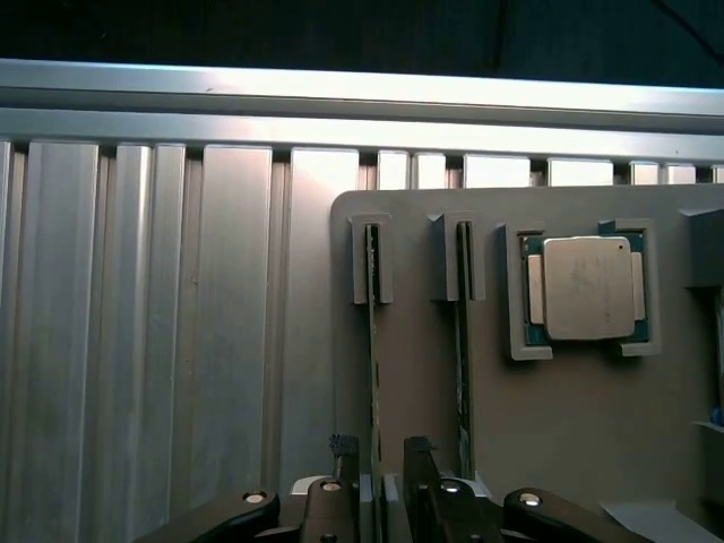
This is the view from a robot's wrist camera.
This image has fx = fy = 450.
the grey holder at (566, 420) depth estimate: 19.5 cm
line length the silver processor chip at (587, 289) to the grey holder at (566, 420): 5.9 cm
sensor-to-ram at (373, 375) distance: 17.3 cm
